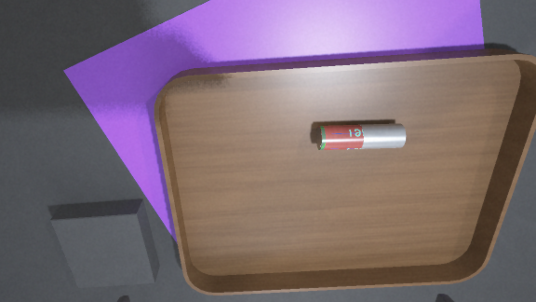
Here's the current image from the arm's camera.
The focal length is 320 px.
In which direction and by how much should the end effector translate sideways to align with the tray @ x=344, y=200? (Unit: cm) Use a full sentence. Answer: Seen from the wrist camera, the tray @ x=344, y=200 is offset from the fingertips by 8.9 centimeters right.
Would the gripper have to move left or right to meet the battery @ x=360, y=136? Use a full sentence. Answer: To reach the battery @ x=360, y=136, the hand has to go right.
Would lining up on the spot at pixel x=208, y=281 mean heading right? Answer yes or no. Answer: No
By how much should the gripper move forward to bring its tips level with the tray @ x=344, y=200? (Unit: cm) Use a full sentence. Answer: Along the gripper's pointing direction, the tray @ x=344, y=200 lies ahead of the fingertips by 19.4 centimeters.
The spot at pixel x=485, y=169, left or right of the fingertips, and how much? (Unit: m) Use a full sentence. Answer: Relative to the jaws, the side-to-side position of the spot at pixel x=485, y=169 is 0.216 meters right.
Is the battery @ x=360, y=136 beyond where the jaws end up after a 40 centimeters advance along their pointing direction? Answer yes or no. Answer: No
